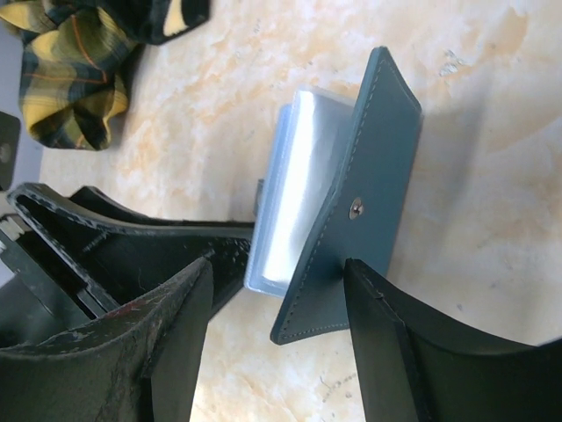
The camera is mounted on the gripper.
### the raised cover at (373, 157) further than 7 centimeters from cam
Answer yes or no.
Yes.

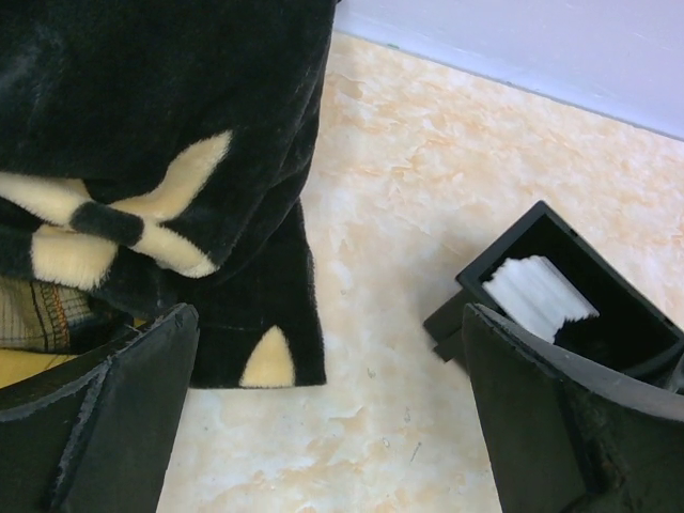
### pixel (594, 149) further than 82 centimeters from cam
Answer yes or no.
No.

